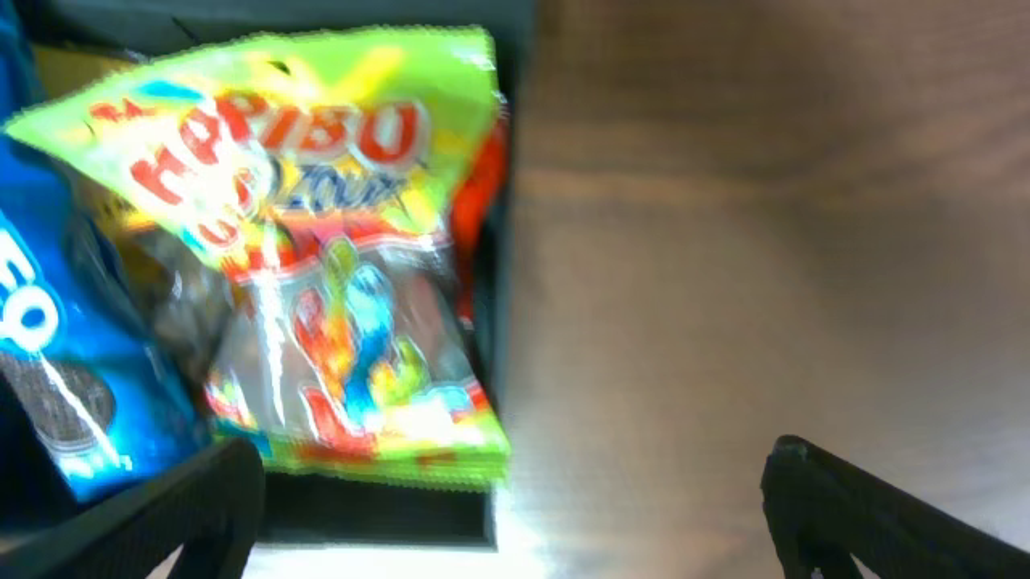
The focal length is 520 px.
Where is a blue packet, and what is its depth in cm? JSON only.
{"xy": [90, 377], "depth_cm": 16.9}
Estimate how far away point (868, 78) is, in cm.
27.0
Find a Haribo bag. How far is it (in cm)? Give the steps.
Location: (287, 143)
Edge pixels: (251, 38), (261, 440)
Span in the image = sqrt((261 - 251)**2 + (440 - 38)**2) = 402 px
Real span ~ 13.1 cm
Distance = focal length * real span / span in the image = 520 * 13.1 / 402 = 16.9 cm
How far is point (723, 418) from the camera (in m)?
0.274
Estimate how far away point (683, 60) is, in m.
0.264
